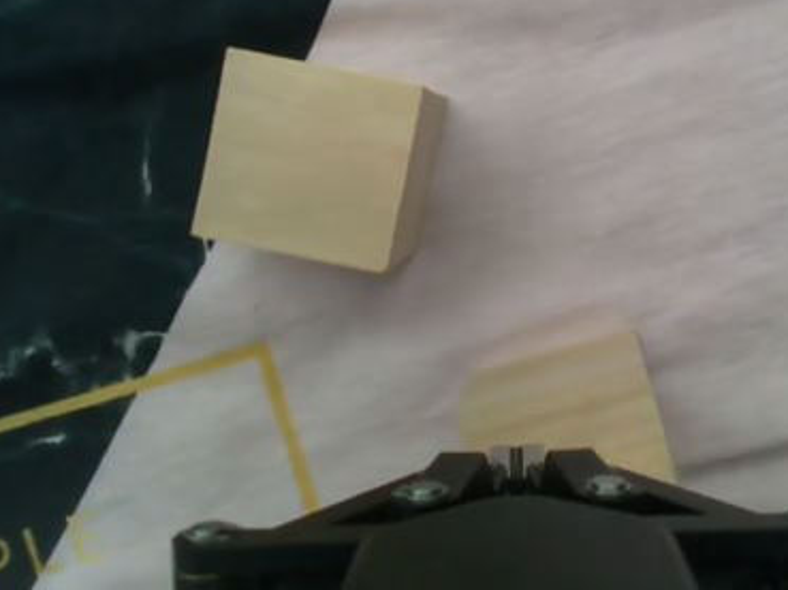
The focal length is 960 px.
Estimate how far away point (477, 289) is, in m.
0.348
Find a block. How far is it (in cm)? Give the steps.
Pixel: (325, 131)
Opposite edges: (300, 255), (337, 71)
Size in pixels = √((337 − 300)² + (255 − 71)²) = 188 px
True size ≈ 5.7 cm
Depth = focal length × true size ÷ size in pixels = 960 × 5.7 ÷ 188 = 29.1 cm
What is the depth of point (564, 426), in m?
0.290
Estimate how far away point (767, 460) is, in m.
0.346
